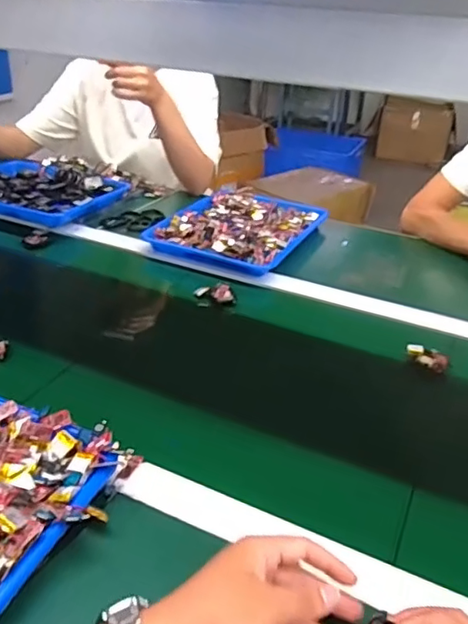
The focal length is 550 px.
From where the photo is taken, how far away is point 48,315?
4.406ft

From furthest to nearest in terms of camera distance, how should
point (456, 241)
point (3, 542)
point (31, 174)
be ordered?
point (31, 174) > point (456, 241) > point (3, 542)

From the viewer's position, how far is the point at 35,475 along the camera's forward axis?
0.479m

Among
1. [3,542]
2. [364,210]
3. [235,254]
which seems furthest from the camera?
[364,210]

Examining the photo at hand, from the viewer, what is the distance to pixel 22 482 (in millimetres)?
460

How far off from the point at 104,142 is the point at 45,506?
1.017 meters

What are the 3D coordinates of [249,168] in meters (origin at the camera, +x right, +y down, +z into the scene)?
(0.070, -0.674, 2.577)

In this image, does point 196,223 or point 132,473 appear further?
point 196,223

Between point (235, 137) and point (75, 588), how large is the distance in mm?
2396

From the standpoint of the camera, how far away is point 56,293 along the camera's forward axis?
1.322 meters

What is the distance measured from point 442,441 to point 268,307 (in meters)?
0.498

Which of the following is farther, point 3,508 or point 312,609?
point 3,508

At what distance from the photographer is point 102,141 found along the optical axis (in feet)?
4.220

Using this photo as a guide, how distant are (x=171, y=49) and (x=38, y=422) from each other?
0.347 metres

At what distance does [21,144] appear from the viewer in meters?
1.242

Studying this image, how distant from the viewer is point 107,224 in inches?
39.31

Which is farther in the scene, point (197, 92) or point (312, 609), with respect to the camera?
point (197, 92)

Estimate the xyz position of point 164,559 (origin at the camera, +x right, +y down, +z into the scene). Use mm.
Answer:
(-56, 200, 450)

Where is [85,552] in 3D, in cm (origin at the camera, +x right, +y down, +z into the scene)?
(-12.1, 19.6, 45.4)

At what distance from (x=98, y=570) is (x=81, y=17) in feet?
1.347

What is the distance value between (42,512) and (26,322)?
0.954 meters

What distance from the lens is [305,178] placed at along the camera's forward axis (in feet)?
8.419

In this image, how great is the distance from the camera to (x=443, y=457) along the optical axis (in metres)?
1.074
